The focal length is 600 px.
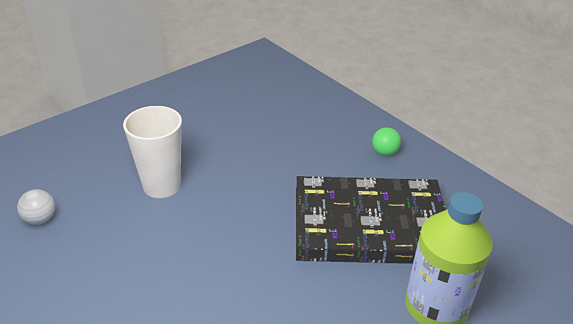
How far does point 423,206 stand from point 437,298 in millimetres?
166

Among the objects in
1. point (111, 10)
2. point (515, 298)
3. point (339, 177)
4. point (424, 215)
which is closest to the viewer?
point (515, 298)

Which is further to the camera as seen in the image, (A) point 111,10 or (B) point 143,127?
(A) point 111,10

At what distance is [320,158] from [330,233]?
0.168 metres

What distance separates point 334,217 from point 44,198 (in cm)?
34.7

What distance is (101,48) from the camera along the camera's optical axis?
2.027m

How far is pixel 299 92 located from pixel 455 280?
478 mm

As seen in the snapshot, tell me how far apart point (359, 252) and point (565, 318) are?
23.0 centimetres

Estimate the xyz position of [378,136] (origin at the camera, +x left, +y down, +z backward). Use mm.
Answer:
(-128, -36, -838)

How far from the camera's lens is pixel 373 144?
848 mm

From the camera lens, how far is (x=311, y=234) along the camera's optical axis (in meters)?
0.708

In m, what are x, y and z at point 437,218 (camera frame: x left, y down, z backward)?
(-0.147, 0.055, -0.589)

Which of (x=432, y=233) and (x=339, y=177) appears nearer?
(x=432, y=233)

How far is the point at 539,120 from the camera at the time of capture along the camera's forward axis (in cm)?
241.1

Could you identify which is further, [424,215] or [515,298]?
[424,215]

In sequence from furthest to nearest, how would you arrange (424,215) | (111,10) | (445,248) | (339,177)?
1. (111,10)
2. (339,177)
3. (424,215)
4. (445,248)

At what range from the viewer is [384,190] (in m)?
0.771

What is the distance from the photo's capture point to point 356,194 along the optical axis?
76.3 cm

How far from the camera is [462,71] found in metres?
2.686

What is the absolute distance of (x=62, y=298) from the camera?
25.82 inches

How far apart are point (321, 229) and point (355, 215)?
4.9 cm

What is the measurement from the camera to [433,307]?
616 millimetres

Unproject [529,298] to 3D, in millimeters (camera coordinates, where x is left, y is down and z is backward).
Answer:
(-269, 152, -670)
